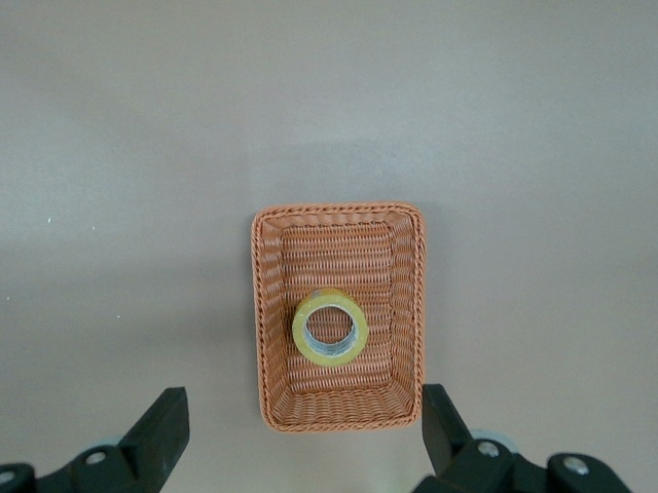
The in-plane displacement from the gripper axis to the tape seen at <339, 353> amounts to 27 mm to the right and 148 mm down.
